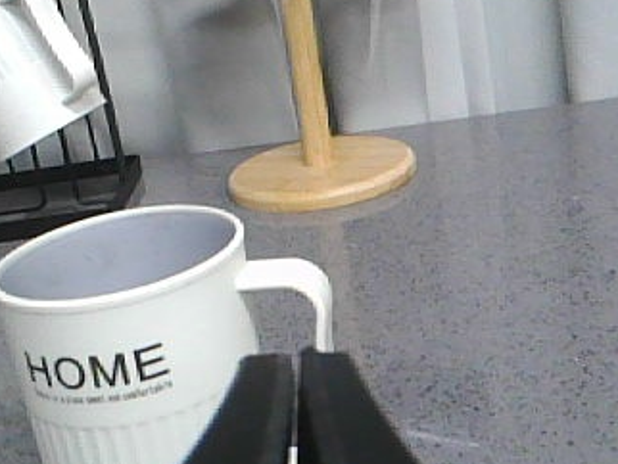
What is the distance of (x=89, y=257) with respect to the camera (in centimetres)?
34.3

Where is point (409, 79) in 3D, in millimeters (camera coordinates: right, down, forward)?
(80, -122, 750)

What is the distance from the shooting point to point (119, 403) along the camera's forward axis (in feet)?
0.918

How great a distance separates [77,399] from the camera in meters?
0.281

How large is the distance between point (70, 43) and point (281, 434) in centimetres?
53.0

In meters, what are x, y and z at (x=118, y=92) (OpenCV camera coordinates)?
(-0.160, -0.117, 0.786)

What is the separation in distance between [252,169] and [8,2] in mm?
199

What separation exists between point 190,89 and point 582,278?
1.369 ft

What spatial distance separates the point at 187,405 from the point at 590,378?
17.1cm

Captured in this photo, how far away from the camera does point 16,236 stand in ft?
2.073

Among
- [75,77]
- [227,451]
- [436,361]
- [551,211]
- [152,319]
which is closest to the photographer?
[227,451]

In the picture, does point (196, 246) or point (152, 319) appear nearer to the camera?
point (152, 319)

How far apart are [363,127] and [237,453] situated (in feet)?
2.271

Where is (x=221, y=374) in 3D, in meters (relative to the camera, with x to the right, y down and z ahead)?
(-0.027, 0.044, 0.292)

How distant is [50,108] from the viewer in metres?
0.590

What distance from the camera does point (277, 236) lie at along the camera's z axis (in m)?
0.570

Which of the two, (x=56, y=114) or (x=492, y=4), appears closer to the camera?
(x=56, y=114)

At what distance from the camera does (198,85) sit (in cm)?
77.4

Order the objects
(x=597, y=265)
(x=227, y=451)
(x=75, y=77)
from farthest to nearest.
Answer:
(x=75, y=77), (x=597, y=265), (x=227, y=451)

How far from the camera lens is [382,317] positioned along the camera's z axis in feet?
1.467

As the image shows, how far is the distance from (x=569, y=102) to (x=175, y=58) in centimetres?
31.6

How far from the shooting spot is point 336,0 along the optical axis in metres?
0.727
